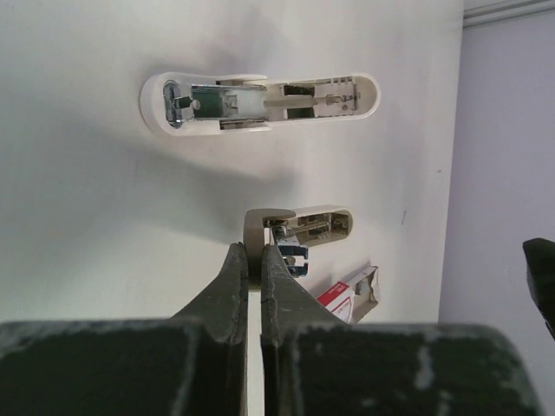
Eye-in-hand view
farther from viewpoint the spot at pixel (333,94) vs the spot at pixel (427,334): spot at pixel (333,94)
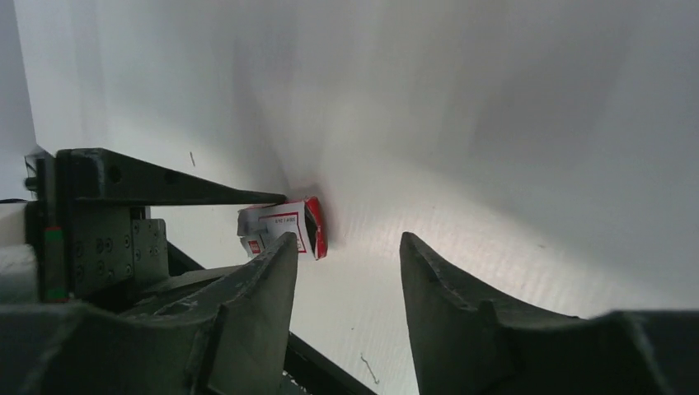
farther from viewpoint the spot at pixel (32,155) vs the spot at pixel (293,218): spot at pixel (32,155)
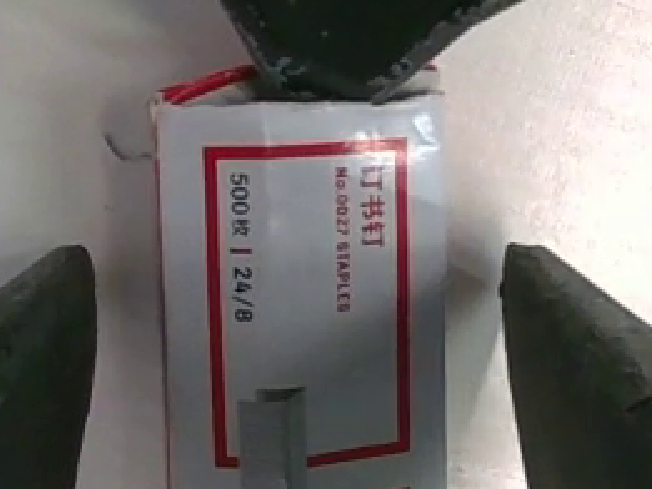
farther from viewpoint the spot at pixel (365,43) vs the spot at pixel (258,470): spot at pixel (258,470)
